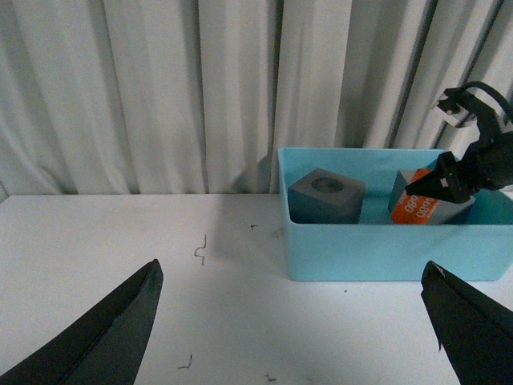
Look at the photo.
What is the fingertip distance to the orange cylinder located at (419,208)? Answer in a sentence.
Distance from the claw tips to the orange cylinder located at (419,208) is estimated at 42.0 centimeters.
